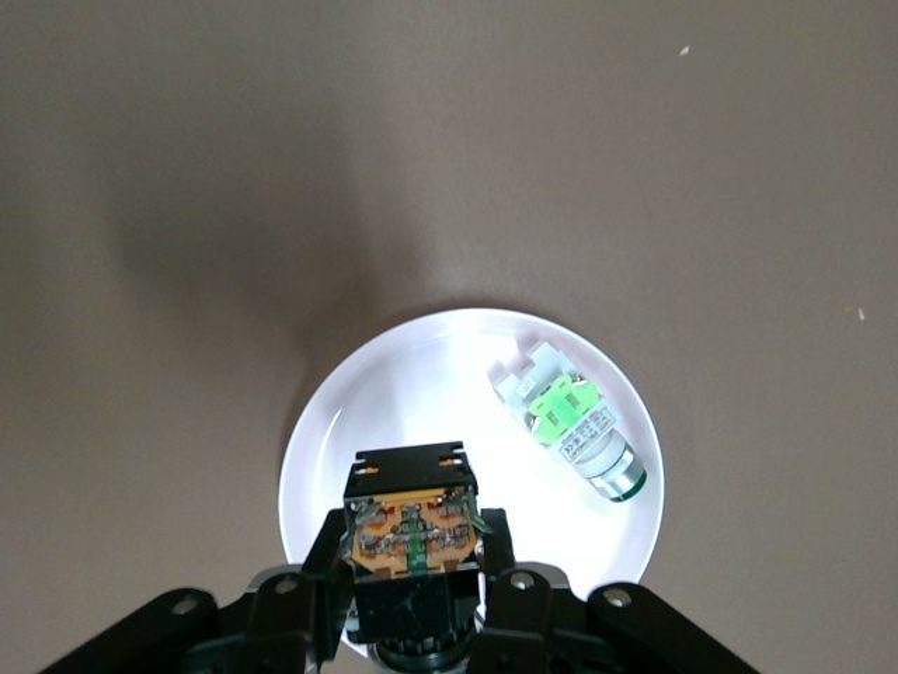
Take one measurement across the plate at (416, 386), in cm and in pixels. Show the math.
Real span ~ 17.5 cm
Edges: (297, 424), (662, 468)
Span in the image = sqrt((662 - 297)**2 + (468 - 424)**2) = 368 px
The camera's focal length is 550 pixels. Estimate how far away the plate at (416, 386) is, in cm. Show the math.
Depth = focal length * real span / span in the image = 550 * 17.5 / 368 = 26.2 cm
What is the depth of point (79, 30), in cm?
23.1
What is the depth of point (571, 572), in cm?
27.7
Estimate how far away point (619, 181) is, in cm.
26.4
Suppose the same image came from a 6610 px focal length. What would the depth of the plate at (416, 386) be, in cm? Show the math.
Depth = focal length * real span / span in the image = 6610 * 17.5 / 368 = 314.3 cm
